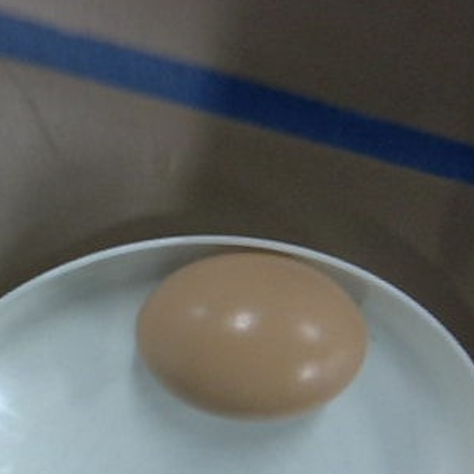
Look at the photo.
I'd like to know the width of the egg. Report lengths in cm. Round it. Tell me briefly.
Approximately 6 cm.
